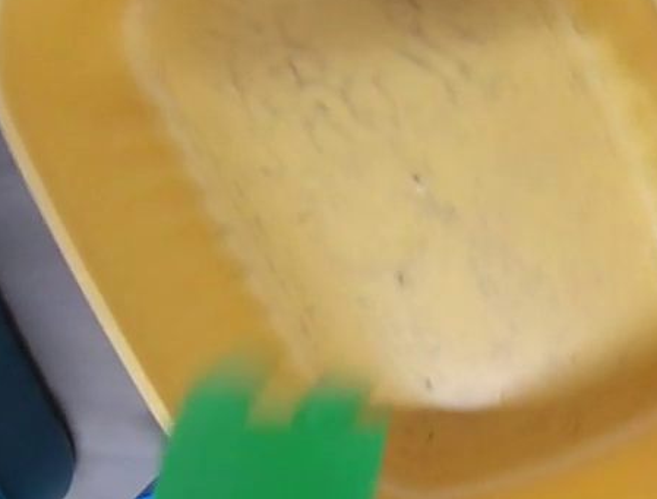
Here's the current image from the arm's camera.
How far are the surface at [376, 98] and the surface at [54, 211] from each other? Tell me briefly.
Somewhere around 9.9 centimeters.
How far are the surface at [417, 410] and the surface at [29, 296] from each other? Tell me briefly.
Somewhere around 17.6 centimeters.
How far are the surface at [227, 324] and the surface at [397, 382] from each other? Tell me briefly.
Somewhere around 6.0 centimeters.
Give me the range from the camera to the surface at [29, 296]. Tell me briefly.
I'd estimate 25.6 centimeters.
what depth is the surface at [54, 211] at
Tell me briefly.
Its depth is about 15.7 centimeters.
